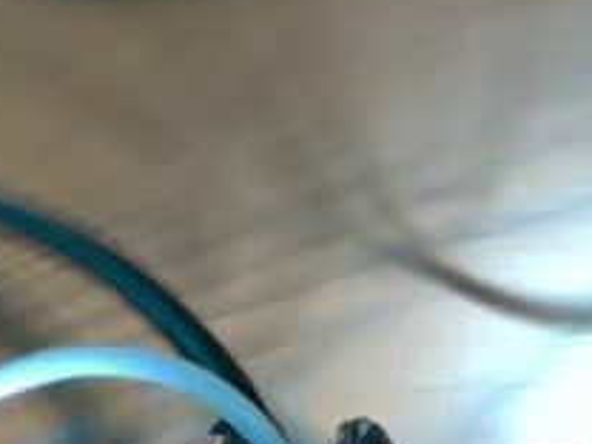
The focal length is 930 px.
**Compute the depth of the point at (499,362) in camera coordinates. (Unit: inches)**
8.2

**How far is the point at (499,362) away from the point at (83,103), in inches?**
4.7

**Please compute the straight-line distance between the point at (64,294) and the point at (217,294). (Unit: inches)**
1.9

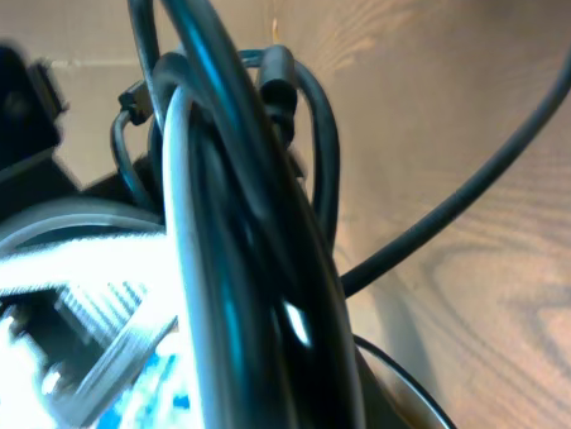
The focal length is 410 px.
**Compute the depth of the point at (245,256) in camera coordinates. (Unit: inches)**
2.7

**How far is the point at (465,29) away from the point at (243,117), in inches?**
10.2

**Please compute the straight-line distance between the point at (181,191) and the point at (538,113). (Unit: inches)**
8.1

